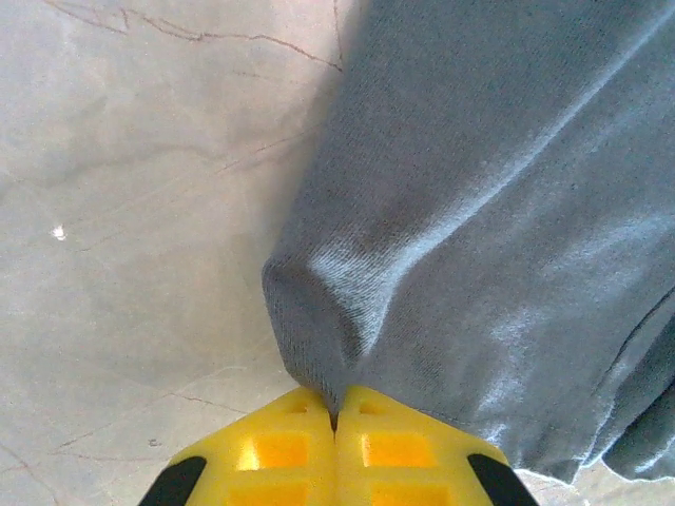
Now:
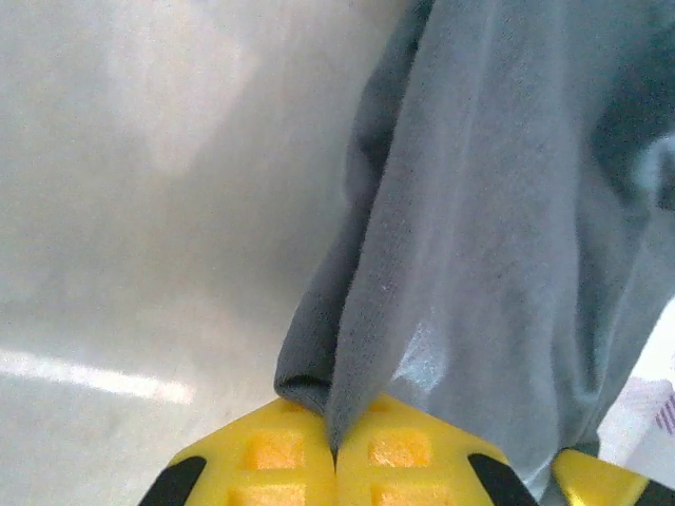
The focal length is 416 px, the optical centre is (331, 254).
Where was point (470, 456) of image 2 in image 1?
on the gripper
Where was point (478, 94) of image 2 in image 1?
out of view
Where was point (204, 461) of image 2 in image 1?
on the gripper
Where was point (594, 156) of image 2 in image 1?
out of view
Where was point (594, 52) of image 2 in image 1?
out of view
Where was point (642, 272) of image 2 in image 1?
out of view
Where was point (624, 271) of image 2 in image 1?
out of view
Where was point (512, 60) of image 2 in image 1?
out of view
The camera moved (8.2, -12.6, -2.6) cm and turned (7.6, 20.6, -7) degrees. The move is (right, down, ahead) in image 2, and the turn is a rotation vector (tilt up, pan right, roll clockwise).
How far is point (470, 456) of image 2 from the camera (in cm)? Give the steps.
Match in image 1: it moves with the camera, so can't triangulate
Depth by eye ≈ 6.3 cm
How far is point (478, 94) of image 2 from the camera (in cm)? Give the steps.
Match in image 1: out of view, so can't triangulate
Depth by eye ≈ 12.9 cm
